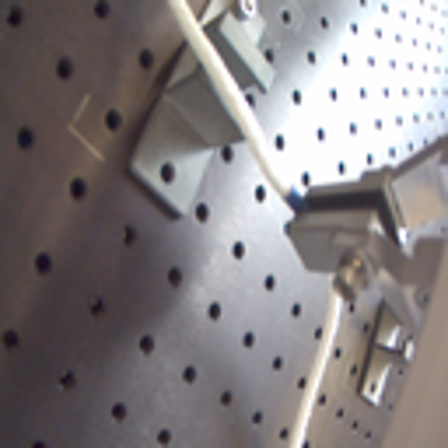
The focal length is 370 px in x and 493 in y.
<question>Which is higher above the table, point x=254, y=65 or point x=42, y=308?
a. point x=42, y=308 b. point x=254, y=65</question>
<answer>b.</answer>
